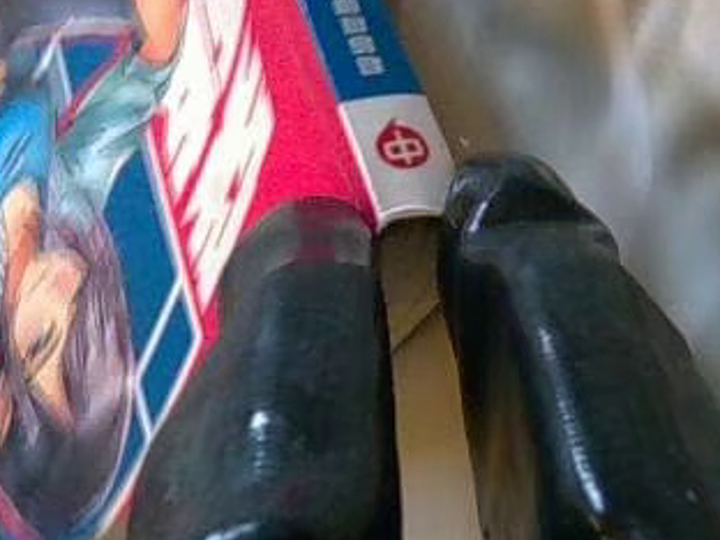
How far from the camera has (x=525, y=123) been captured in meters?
0.11

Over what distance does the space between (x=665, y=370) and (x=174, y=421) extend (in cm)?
4.0

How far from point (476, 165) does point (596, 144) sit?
14 millimetres

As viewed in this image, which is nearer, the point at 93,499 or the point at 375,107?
the point at 375,107

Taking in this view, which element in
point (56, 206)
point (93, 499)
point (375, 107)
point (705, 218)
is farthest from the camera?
point (56, 206)

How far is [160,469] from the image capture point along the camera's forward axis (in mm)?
61

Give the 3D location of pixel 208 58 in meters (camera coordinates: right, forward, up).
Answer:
(-0.025, 0.149, 0.034)

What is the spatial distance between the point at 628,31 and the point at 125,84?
0.10 meters

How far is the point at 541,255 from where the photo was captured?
0.09 metres

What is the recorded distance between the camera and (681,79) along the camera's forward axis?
95mm

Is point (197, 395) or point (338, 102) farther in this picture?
point (338, 102)

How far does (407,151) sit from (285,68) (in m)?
0.03

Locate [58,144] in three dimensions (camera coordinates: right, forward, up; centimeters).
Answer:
(-6.3, 19.3, 2.6)

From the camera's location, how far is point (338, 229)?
0.314 ft

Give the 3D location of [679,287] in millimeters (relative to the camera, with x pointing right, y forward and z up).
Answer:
(32, 92, -2)

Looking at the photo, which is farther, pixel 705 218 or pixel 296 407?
pixel 705 218

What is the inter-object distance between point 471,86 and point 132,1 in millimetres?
91

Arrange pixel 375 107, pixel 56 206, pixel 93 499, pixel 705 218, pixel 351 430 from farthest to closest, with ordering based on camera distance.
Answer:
pixel 56 206, pixel 93 499, pixel 375 107, pixel 705 218, pixel 351 430

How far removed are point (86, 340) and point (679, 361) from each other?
12.2cm

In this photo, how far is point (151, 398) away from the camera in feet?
0.51

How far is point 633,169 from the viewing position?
0.10 meters

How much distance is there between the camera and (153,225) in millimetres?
158

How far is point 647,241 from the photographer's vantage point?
9.4 cm
